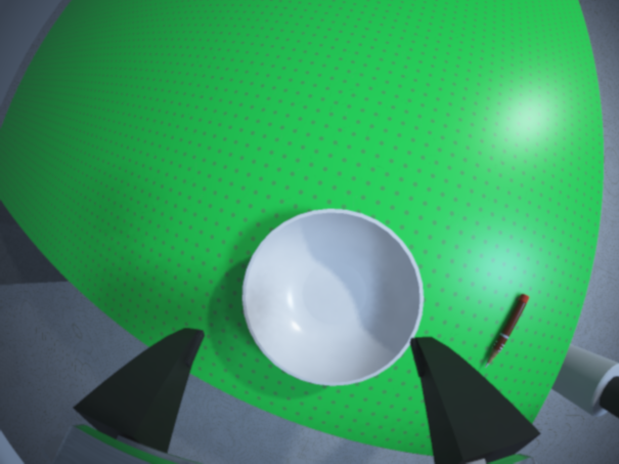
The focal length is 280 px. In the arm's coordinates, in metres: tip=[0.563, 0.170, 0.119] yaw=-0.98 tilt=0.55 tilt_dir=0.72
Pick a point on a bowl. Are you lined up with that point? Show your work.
Bowl: at (333, 297)
Going straight down, the gripper lands at: (330, 292)
Gap right in the picture: about 0.003 m
Gap up in the picture: about -0.006 m
Picture right, in the arm's axes = (cos(yaw), sin(yaw)) = (cos(-0.98), sin(-0.98)) = (0.557, -0.830)
Picture up, in the arm's axes = (-sin(yaw), cos(yaw)) = (0.830, 0.557)
Move = gap right * picture right + gap up * picture up = 0.003 * (0.557, -0.830) + (-0.006) * (0.830, 0.557) = (-0.003, -0.006) m
Goal = tip + move = (0.563, 0.170) + (-0.003, -0.006) = (0.560, 0.164) m
Length of the move = sqrt((-0.003)^2 + (-0.006)^2) = 0.007 m
Lined up (within 0.02 m)? 0.007 < 0.02, so yes
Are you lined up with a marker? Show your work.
Marker: at (509, 327)
Going straight down, the gripper lands at: (330, 292)
Gap right in the picture: about 0.199 m
Gap up in the picture: about -0.047 m
Picture right, in the arm's axes = (cos(yaw), sin(yaw)) = (cos(-0.98), sin(-0.98)) = (0.557, -0.830)
Picture up, in the arm's axes = (-sin(yaw), cos(yaw)) = (0.830, 0.557)
Move = gap right * picture right + gap up * picture up = 0.199 * (0.557, -0.830) + (-0.047) * (0.830, 0.557) = (0.072, -0.191) m
Goal = tip + move = (0.563, 0.170) + (0.072, -0.191) = (0.635, -0.021) m
Length of the move = sqrt(0.072^2 + (-0.191)^2) = 0.204 m
Lined up (within 0.02 m)? 0.204 >= 0.02, so no
